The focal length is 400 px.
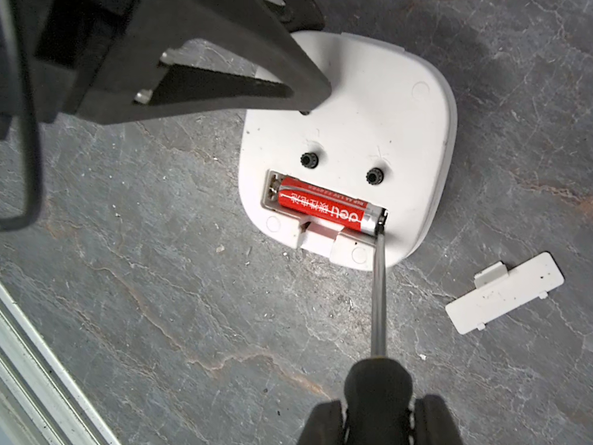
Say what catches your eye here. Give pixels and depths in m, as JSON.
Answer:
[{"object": "battery", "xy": [325, 208], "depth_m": 0.176}, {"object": "alarm", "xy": [357, 128], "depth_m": 0.163}, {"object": "screwdriver", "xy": [377, 379], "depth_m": 0.083}, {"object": "white cover", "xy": [504, 291], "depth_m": 0.180}]

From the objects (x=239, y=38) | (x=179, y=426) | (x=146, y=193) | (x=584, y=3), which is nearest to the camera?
(x=239, y=38)

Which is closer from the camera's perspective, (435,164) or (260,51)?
(260,51)

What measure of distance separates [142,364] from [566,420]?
0.260m

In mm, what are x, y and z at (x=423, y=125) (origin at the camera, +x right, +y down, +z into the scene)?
(51, -37, 151)

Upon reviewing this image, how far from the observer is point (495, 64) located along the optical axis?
165 mm

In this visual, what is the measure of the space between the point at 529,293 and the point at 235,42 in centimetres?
16.4

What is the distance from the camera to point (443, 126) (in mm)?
148

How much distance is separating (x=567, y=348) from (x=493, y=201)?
7.8cm

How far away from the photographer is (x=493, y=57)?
0.165 metres

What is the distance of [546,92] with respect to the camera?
15.8cm

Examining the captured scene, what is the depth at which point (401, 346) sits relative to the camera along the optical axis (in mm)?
211

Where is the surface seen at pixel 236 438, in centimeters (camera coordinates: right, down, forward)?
(-3.5, 12.9, 27.2)

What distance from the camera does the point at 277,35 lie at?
0.132 metres

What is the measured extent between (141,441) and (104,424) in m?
0.033

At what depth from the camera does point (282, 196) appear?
18.3 centimetres

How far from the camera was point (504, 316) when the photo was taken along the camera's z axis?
0.184 metres

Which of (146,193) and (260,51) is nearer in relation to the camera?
(260,51)
